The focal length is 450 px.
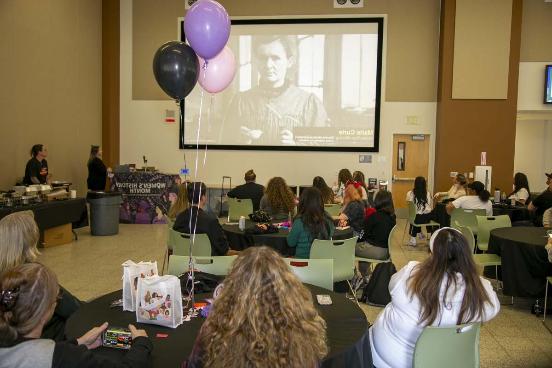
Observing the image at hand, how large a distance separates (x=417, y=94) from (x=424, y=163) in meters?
1.61

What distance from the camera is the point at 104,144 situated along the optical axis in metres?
11.2

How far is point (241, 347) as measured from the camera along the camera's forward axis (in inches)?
54.7

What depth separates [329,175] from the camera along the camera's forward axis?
10.8 m

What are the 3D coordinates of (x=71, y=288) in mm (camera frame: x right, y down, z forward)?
(-2252, 1150, 5020)

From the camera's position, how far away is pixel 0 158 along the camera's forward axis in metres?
7.81

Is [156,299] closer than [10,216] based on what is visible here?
Yes

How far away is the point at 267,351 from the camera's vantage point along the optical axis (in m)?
1.38

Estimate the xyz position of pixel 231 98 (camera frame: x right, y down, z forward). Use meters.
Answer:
(-1.08, -2.07, 10.97)

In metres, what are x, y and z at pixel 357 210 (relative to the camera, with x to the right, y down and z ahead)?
(0.98, 0.32, 5.45)

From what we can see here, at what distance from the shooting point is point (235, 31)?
10914 mm

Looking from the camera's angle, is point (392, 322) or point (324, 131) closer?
point (392, 322)

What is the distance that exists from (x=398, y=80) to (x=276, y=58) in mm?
2896

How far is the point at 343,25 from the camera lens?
10.5 m

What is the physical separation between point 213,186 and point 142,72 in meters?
3.39

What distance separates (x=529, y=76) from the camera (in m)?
10.1

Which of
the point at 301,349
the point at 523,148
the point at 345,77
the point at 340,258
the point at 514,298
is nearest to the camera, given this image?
the point at 301,349

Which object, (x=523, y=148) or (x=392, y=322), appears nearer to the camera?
(x=392, y=322)

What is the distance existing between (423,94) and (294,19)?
3479mm

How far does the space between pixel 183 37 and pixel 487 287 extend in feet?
33.7

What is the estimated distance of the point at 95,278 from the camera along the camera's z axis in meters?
5.38

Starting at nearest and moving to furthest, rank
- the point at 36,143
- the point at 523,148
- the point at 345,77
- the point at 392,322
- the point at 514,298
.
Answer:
the point at 392,322 < the point at 514,298 < the point at 36,143 < the point at 345,77 < the point at 523,148

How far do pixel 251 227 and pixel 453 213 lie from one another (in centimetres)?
305
